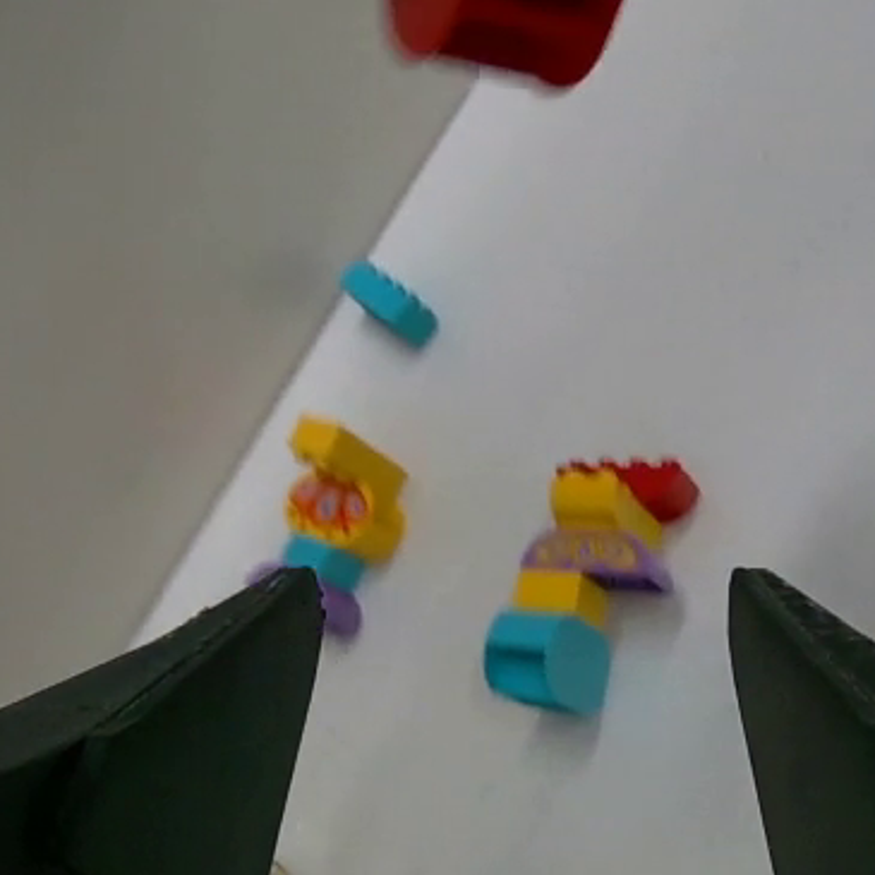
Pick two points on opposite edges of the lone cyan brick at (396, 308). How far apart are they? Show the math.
True size ≈ 6.7 cm
Edges: (349, 269), (432, 338)
Size in pixels = √((432 - 349)² + (338 - 269)²) = 108 px
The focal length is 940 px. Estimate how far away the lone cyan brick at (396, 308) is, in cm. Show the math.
Distance from the camera = focal length · true size / size in pixels = 940 · 6.7 / 108 = 58.3 cm
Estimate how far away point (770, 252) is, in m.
0.49
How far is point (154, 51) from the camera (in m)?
0.48
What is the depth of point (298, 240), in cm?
58.6
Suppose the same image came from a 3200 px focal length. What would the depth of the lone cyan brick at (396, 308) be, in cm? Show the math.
Distance from the camera = focal length · true size / size in pixels = 3200 · 6.7 / 108 = 198.5 cm
